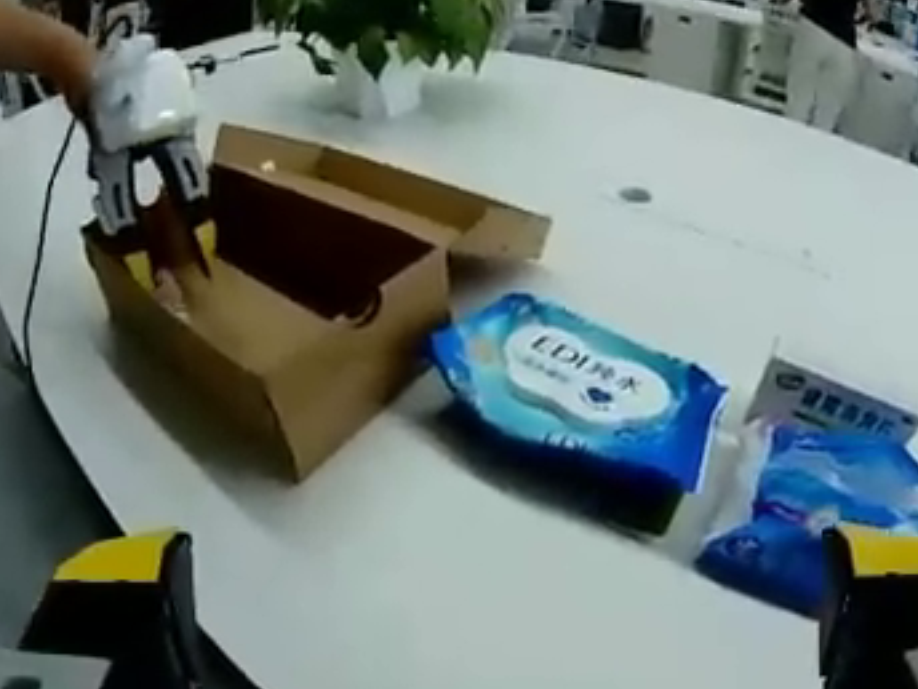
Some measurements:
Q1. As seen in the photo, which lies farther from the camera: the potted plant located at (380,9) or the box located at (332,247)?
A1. The potted plant

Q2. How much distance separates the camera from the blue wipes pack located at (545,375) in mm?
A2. About 338 millimeters

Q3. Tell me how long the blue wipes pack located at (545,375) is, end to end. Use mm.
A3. About 177 millimeters

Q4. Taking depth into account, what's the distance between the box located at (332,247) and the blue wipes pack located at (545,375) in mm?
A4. About 203 millimeters

